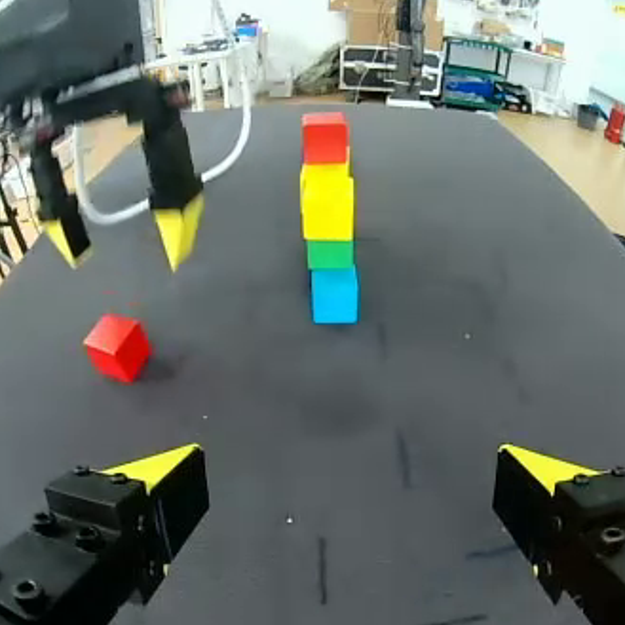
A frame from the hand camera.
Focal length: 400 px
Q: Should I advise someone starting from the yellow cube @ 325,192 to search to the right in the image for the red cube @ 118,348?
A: No.
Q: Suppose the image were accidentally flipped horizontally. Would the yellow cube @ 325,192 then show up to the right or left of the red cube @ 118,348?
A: Left.
